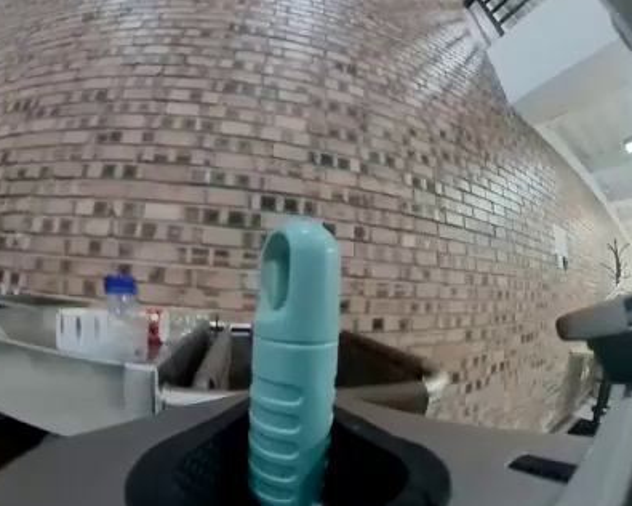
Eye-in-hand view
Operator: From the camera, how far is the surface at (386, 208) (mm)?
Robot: Looks like 865 millimeters.
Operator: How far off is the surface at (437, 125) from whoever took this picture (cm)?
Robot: The camera is 104.6 centimeters from the surface at (437, 125).
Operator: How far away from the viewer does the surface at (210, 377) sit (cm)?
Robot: The depth is 21.7 centimeters.
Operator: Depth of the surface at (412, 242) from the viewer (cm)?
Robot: Roughly 88.7 centimeters.
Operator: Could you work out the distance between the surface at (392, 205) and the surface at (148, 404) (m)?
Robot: 0.893 meters
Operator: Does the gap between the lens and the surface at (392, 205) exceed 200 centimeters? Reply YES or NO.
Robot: NO
